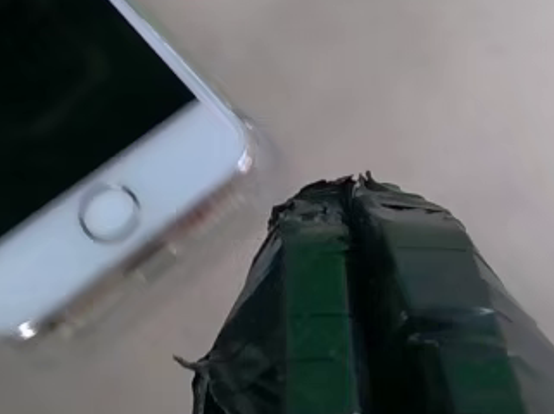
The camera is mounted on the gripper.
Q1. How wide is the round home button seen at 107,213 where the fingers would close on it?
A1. 10 mm

